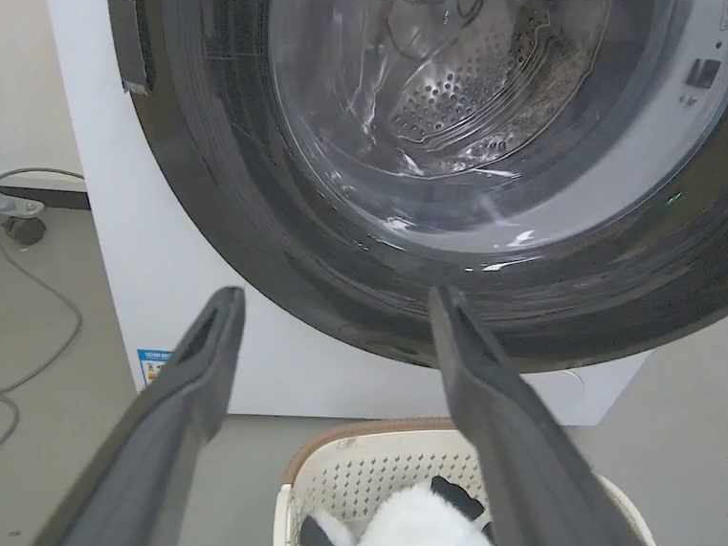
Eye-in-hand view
camera-nearest of the surface at [249, 427] and the surface at [633, 26] - The surface at [633, 26].
the surface at [551, 164] depth (from camera) - 17 inches.
the surface at [249, 427] to the surface at [92, 263] dist - 19 inches.
the surface at [633, 26]–the surface at [5, 313] distance - 36 inches.
the surface at [5, 313] range from camera - 29 inches.
